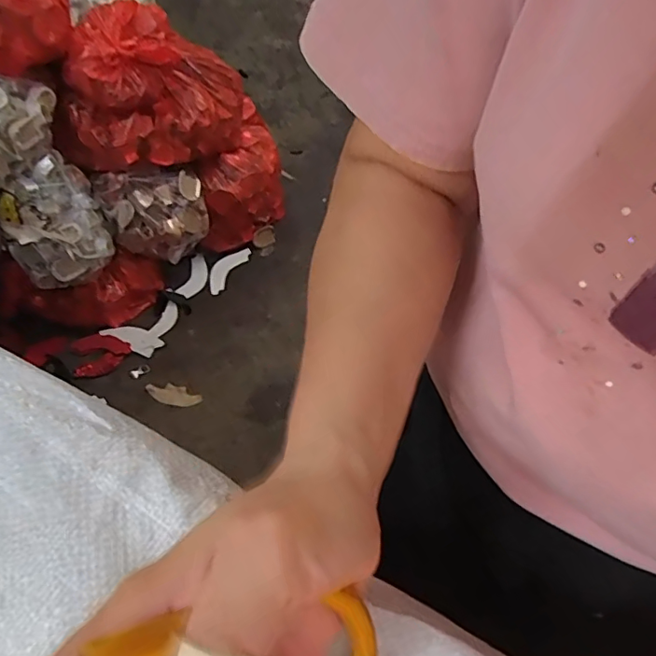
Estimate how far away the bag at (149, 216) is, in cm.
99.7
